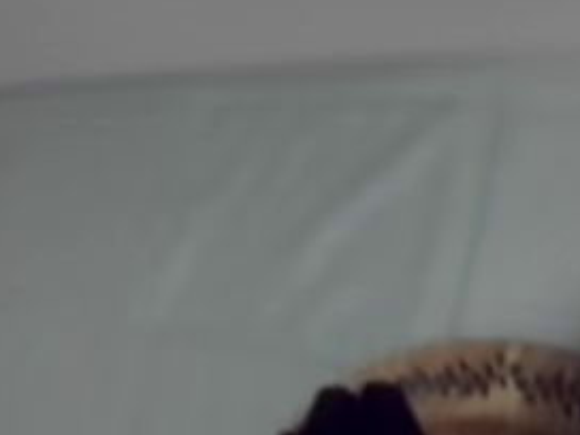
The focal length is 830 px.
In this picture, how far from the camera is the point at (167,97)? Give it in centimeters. 69.9 centimeters
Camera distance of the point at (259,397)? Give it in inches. 21.5 inches
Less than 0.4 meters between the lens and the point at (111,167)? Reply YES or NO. NO
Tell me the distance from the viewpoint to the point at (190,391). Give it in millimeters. 577 millimeters
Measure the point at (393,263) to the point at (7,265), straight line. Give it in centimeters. 38.7 centimeters
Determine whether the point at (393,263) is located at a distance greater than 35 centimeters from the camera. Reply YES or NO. YES
